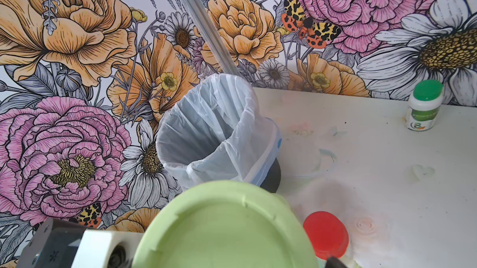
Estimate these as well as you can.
Q: Seen through the front of a slide of this image, which side holds the green-lidded jar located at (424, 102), left or right?
A: Right.
Q: If the red lid were mistakenly moved to exactly where the green-lidded jar is, would it shift to the right or left?
A: Right.
Q: Should the camera pan left to bring the red lid to the centre of the shot?
A: No.
